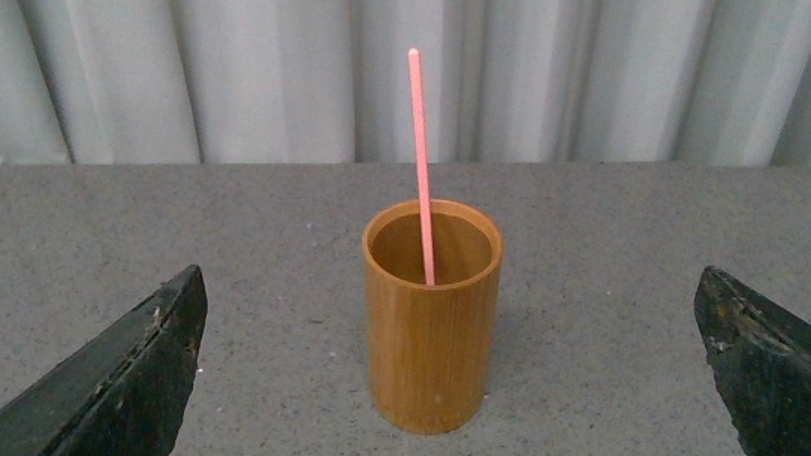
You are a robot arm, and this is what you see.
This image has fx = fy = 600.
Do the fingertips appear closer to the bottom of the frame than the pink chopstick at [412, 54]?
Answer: Yes.
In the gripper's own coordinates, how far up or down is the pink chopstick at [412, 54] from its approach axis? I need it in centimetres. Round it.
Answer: 7 cm down.
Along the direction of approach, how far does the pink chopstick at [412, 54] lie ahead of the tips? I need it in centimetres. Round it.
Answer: Approx. 28 cm.
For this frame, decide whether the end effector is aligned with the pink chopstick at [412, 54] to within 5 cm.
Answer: no
